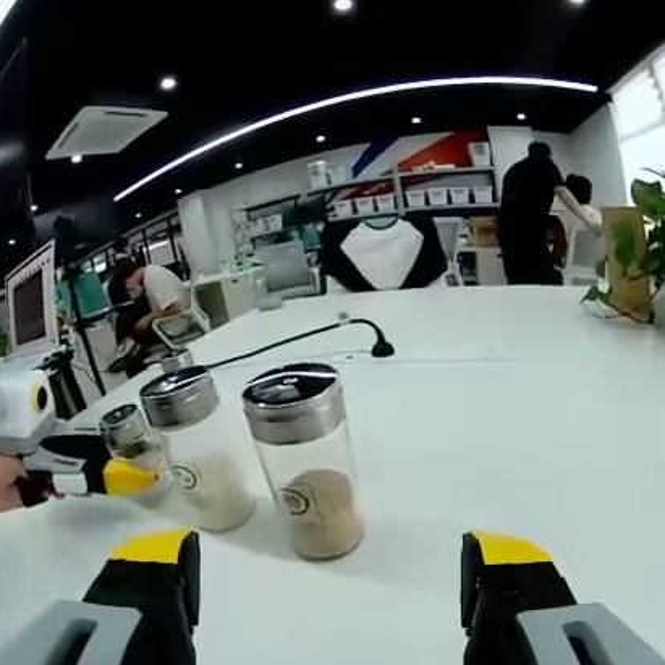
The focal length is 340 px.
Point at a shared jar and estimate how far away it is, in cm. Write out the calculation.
Position in the image: (300, 463)
Edges: (263, 468), (351, 455)
Apparent size = sqrt((351 - 263)^2 + (468 - 455)^2) = 89 px
Actual size: about 4.8 cm
Distance = focal length * actual size / apparent size = 340 * 4.8 / 89 = 18.3 cm
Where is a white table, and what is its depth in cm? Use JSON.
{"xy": [592, 448], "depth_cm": 24.0}
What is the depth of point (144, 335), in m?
2.044
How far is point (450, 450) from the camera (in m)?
0.291
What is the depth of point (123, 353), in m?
2.025
